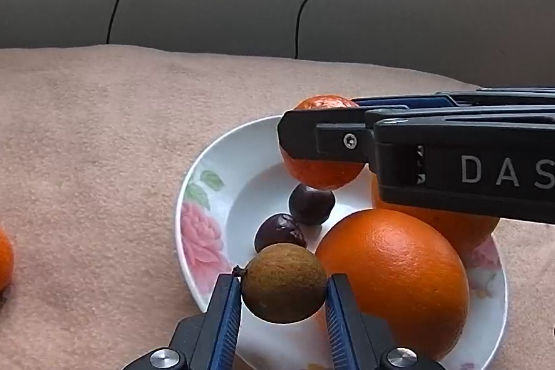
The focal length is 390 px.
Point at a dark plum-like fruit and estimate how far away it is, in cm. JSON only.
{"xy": [309, 203], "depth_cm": 20.1}
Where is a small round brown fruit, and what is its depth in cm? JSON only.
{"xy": [285, 277], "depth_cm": 11.1}
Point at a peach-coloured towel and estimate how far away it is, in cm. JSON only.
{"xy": [69, 147], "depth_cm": 21.2}
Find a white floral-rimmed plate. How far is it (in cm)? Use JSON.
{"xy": [236, 184], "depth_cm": 20.0}
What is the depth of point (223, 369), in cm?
8.2
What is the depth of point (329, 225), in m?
0.216
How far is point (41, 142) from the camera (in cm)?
20.7
